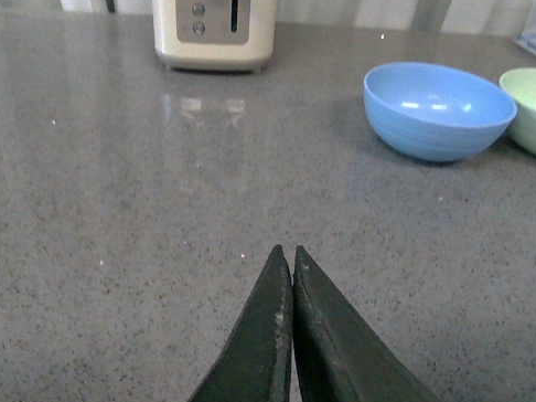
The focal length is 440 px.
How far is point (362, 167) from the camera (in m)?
0.392
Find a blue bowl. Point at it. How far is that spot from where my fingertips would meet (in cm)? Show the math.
Where the fingertips would meet: pixel (279, 261), depth ≈ 10.2 cm
Blue bowl: pixel (451, 128), depth ≈ 34.6 cm
Ahead = object depth − fingertip depth = 34.6 − 10.2 = 24.4 cm
Right of the fingertips ≈ 15.7 cm
Down from the fingertips ≈ -5.3 cm
Total distance = √(ahead² + right² + down²) = √(24.4² + 15.7² + (-5.3)²) = 29.5 cm
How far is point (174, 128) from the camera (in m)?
0.440
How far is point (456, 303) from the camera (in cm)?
26.7
